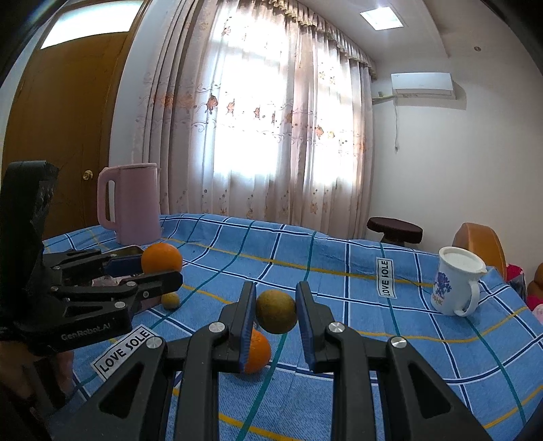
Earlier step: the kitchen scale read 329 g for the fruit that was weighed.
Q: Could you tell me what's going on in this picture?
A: A black gripper is reaching over a table with a striped cloth, holding a round brownish fruit between its jaws in a bright room with tall curtains.
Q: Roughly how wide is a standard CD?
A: About 12 cm
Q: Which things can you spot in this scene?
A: I can see a black gripper, some round fruits, a pink jug, a white patterned cup, printed black-and-white markers, a striped tablecloth, curtains, a stool and an air conditioner.
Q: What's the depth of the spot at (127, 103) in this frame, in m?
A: 0.76m
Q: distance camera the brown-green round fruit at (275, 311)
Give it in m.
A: 0.11m
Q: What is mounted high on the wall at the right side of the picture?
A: A white air conditioner
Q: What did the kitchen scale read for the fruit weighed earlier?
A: 329 g
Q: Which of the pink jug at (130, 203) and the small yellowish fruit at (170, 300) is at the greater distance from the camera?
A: the pink jug
